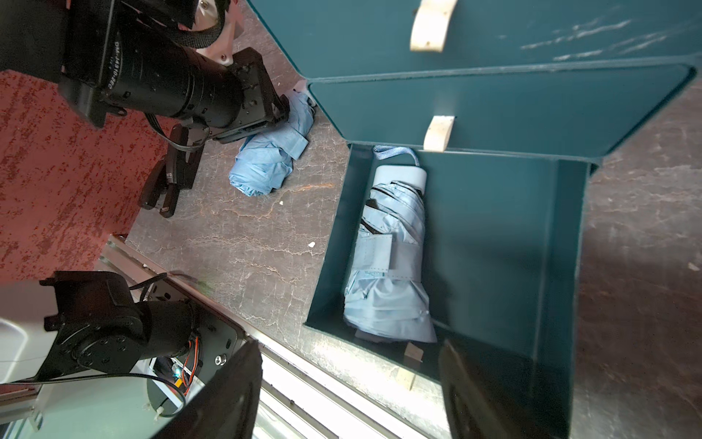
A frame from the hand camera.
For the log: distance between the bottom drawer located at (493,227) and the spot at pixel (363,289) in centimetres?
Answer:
The actual distance between the bottom drawer located at (493,227) and the spot at pixel (363,289) is close to 13.7 cm.
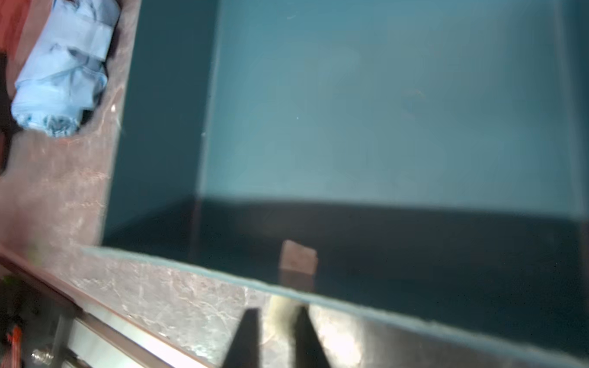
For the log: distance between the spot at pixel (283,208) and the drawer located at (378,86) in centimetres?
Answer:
The actual distance between the spot at pixel (283,208) and the drawer located at (378,86) is close to 7.4 cm.
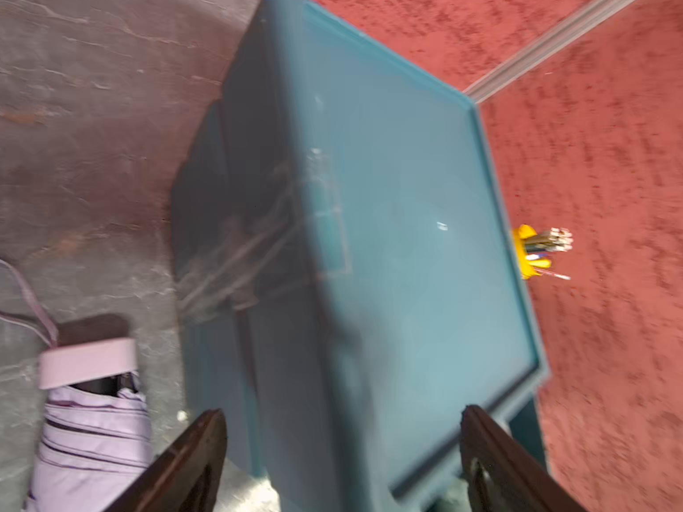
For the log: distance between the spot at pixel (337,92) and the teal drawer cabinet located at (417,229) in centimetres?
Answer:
The actual distance between the spot at pixel (337,92) and the teal drawer cabinet located at (417,229) is close to 7.3 cm.
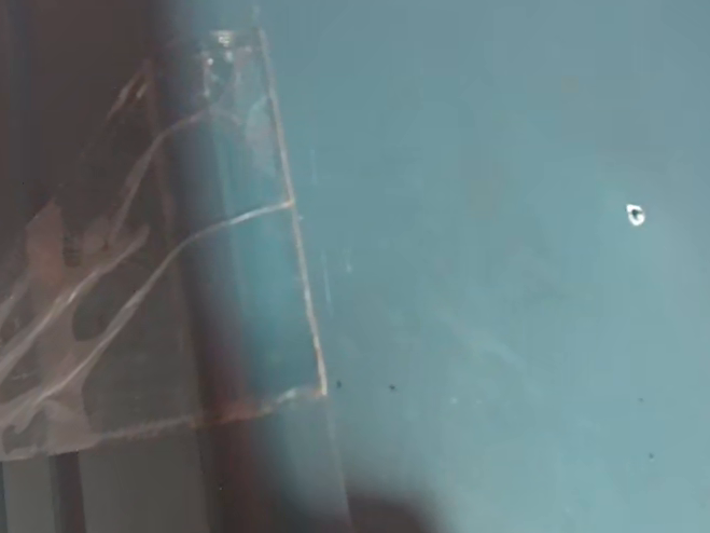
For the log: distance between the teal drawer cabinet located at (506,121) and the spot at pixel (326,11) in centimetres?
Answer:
The actual distance between the teal drawer cabinet located at (506,121) and the spot at pixel (326,11) is close to 4.0 cm.
